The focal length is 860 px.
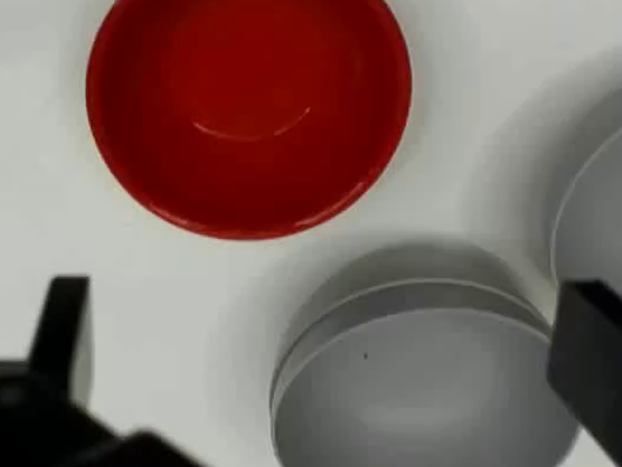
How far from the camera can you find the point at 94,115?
43.4 centimetres

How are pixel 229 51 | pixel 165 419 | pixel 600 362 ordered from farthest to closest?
pixel 165 419, pixel 229 51, pixel 600 362

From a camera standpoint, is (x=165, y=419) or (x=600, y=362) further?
(x=165, y=419)

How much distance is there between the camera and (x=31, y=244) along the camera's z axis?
0.530 m

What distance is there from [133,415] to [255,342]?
0.351 feet

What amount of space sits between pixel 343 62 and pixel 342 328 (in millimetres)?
144

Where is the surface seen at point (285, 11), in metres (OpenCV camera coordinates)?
(-0.015, -0.120, 0.468)

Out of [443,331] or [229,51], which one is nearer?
[229,51]

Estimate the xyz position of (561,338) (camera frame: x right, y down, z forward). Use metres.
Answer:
(0.045, 0.019, 0.169)

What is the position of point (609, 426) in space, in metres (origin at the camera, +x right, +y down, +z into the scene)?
(0.048, 0.031, 0.152)

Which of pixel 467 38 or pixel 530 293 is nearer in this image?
pixel 467 38

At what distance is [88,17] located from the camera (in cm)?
46.4

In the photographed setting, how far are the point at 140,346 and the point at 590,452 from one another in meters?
0.321

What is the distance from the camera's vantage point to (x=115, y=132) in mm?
449

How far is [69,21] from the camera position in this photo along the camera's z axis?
0.463 metres

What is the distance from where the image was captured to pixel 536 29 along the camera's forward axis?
487mm

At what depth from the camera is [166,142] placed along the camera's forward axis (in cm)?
48.4

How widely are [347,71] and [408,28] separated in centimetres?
4.0

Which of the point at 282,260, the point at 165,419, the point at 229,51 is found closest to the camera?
the point at 229,51

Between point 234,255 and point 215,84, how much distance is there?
11.5 centimetres

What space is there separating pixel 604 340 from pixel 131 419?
494 millimetres

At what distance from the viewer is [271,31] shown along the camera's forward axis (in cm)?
47.4

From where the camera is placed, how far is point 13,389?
111 millimetres
